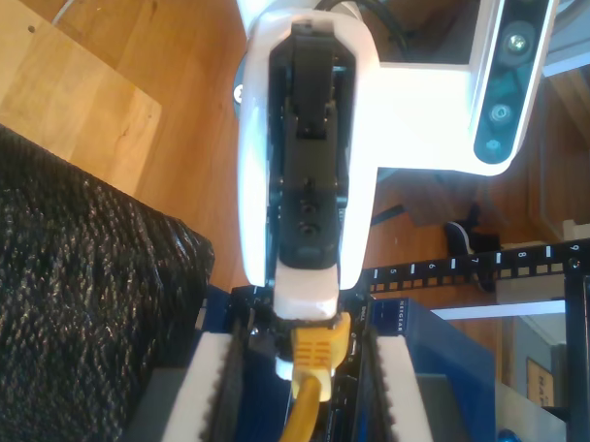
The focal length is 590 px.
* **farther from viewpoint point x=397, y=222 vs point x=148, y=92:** point x=397, y=222
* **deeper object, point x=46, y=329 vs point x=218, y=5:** point x=218, y=5
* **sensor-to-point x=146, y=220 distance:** 62 centimetres
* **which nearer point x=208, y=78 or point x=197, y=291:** point x=197, y=291
